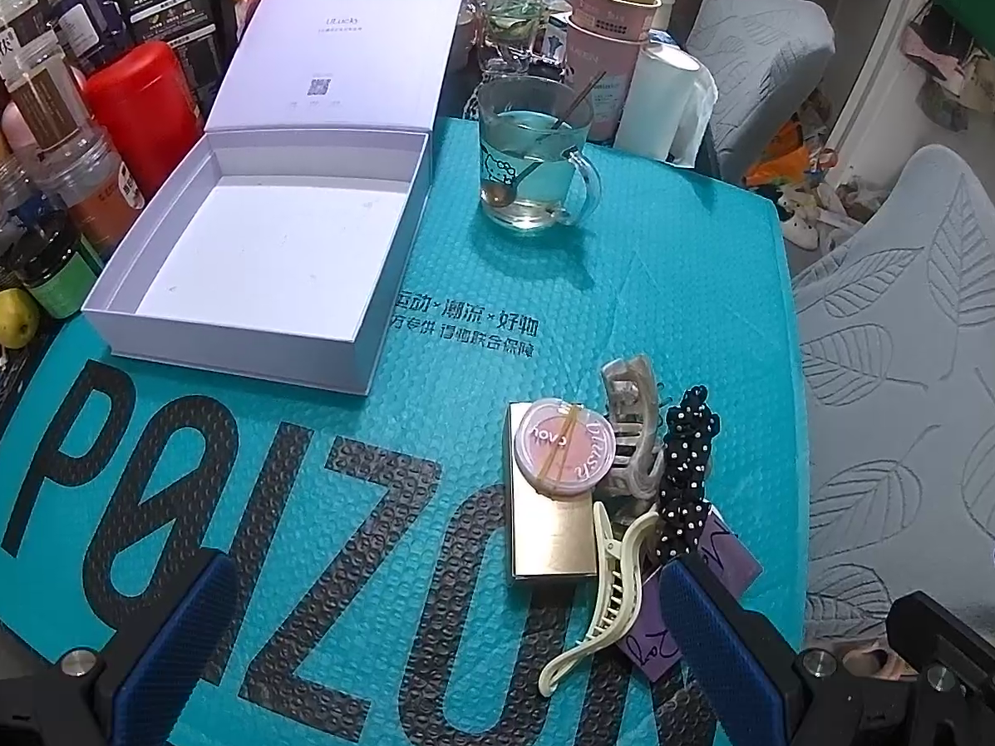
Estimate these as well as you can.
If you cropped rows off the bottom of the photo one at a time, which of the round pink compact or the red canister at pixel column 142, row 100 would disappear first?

the round pink compact

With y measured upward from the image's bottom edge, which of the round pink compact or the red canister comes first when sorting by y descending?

the red canister

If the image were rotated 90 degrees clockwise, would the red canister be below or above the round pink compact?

above

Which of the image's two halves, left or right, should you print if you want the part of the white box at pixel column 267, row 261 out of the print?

right

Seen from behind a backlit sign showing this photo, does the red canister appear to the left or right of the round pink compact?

right

